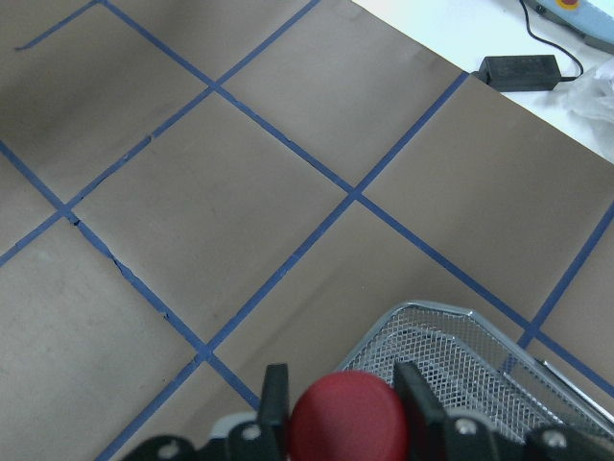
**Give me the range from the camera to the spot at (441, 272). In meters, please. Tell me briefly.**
I'd estimate 0.481 m.

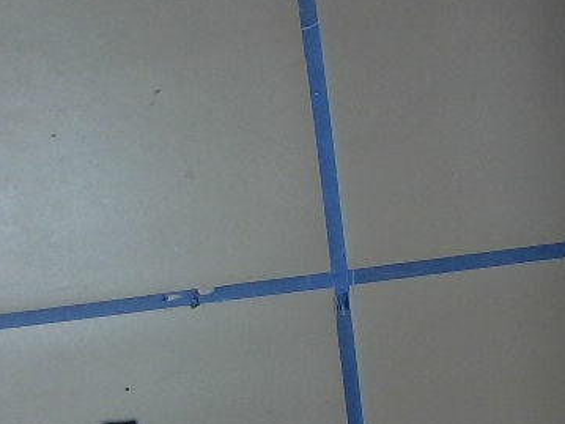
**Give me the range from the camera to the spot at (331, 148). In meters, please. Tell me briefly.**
I'd estimate 0.437 m.

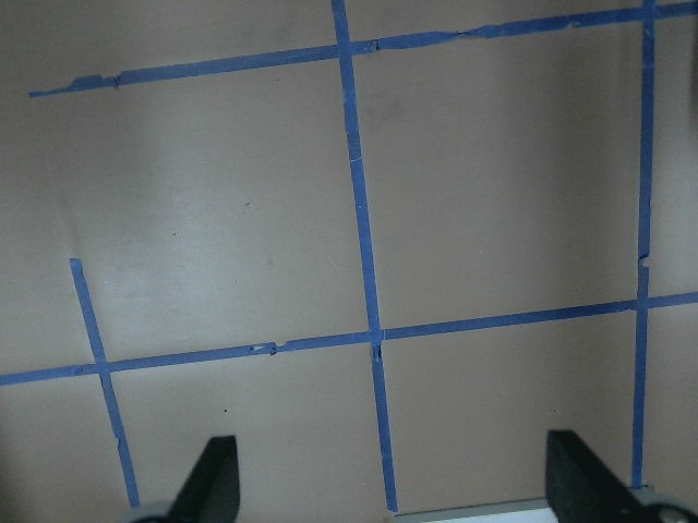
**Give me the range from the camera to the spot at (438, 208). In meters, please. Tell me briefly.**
I'd estimate 0.425 m.

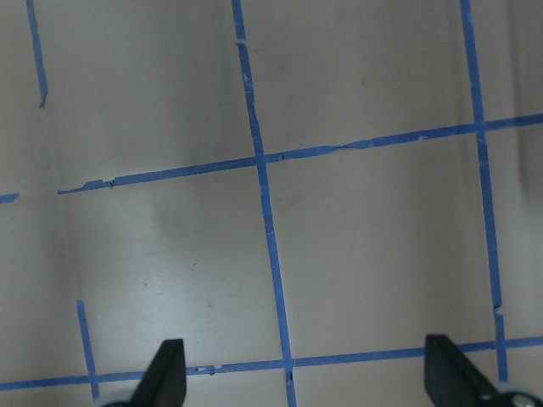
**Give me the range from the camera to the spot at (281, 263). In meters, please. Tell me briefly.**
I'd estimate 0.454 m.

